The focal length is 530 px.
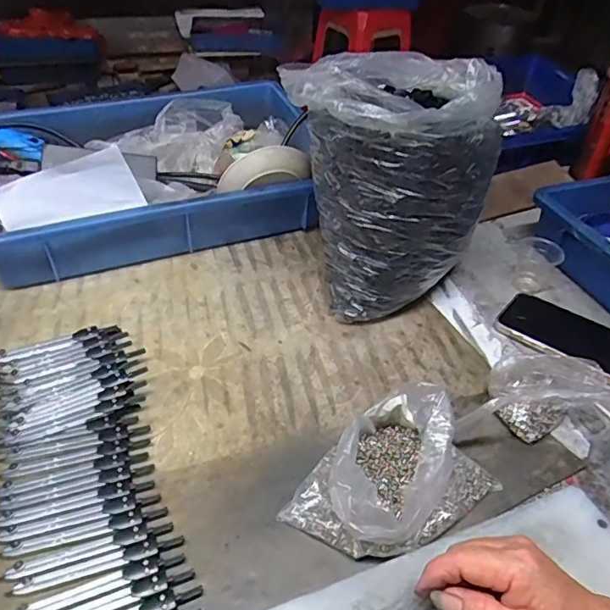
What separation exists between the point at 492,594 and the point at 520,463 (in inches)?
5.91

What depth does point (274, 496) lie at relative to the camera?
0.422 meters

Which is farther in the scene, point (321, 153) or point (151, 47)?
point (151, 47)

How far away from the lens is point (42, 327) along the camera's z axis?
1.794 feet

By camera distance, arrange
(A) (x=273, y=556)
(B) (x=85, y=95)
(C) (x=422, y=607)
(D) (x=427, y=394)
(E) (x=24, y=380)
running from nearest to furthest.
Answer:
(C) (x=422, y=607) < (A) (x=273, y=556) < (D) (x=427, y=394) < (E) (x=24, y=380) < (B) (x=85, y=95)

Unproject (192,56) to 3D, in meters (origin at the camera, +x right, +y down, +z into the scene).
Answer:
(-0.446, -0.990, 2.148)

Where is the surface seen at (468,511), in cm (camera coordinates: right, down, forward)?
(12.8, 16.1, 40.9)

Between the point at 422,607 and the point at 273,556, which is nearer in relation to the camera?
the point at 422,607

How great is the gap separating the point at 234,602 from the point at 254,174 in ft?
1.403

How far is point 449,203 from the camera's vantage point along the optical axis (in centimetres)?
48.5

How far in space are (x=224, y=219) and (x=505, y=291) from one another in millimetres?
335

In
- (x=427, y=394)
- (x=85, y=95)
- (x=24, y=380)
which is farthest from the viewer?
(x=85, y=95)

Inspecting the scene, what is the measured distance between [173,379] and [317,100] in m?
0.285

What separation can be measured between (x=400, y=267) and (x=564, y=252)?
0.689 feet

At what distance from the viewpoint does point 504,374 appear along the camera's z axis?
1.555ft

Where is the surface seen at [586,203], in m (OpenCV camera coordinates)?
(0.354, -0.127, 0.663)

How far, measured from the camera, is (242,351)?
53.6 centimetres

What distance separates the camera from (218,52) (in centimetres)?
221.8

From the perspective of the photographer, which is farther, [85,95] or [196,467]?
[85,95]

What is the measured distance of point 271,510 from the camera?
16.25 inches

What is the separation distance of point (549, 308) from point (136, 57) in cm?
221.0

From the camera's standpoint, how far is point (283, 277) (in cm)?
62.2

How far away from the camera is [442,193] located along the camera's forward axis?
0.478 meters
